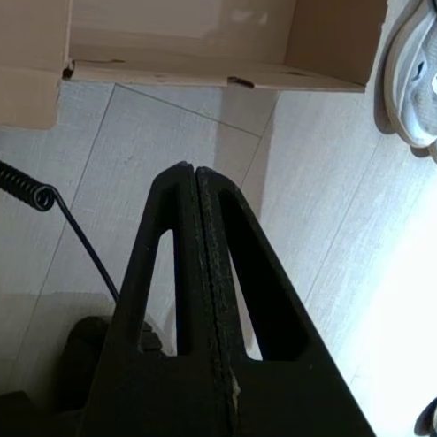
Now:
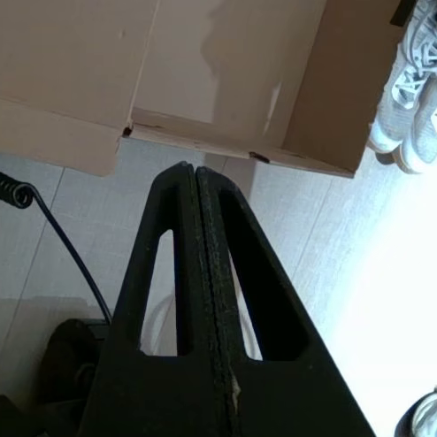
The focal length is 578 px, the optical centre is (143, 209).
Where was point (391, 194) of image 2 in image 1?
[424, 188]
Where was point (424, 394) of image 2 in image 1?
out of view
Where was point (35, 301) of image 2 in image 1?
[56, 297]
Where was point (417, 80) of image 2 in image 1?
out of view
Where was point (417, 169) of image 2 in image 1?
out of view
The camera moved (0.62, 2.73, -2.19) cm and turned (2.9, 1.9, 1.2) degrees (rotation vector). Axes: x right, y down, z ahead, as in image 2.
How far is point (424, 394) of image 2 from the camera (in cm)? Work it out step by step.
Same point in image 1: out of view, so can't triangulate
Depth ≈ 119.3 cm
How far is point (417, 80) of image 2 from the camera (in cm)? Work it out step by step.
Same point in image 1: out of view, so can't triangulate
Depth ≈ 76.1 cm
